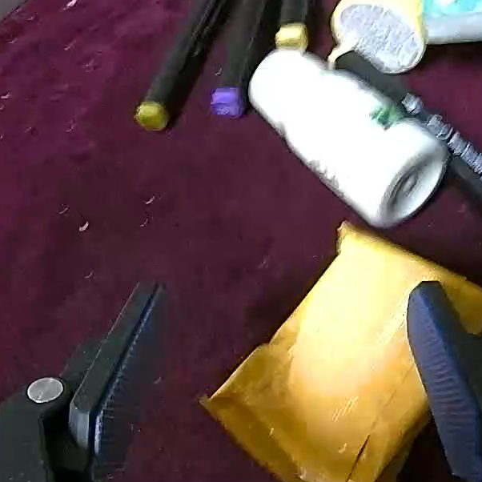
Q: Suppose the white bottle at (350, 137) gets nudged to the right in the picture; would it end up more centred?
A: no
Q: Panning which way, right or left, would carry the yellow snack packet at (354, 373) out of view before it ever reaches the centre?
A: left
